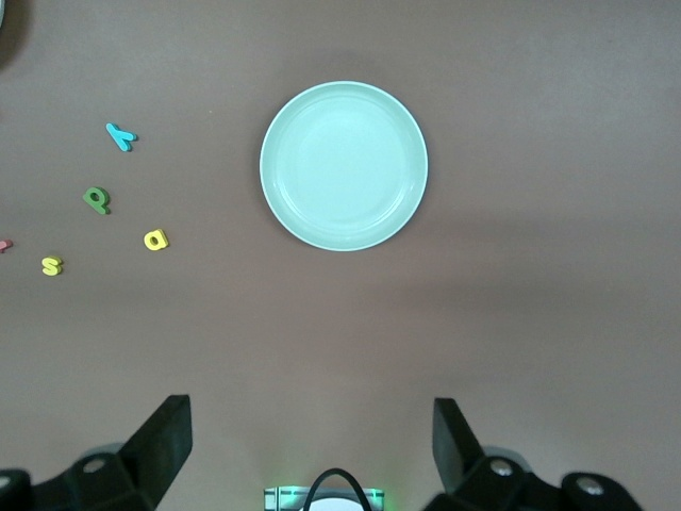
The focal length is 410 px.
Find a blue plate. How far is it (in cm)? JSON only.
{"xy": [344, 157], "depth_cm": 50.2}
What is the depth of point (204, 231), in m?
0.533
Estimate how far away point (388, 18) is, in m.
0.461
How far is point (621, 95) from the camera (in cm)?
49.2
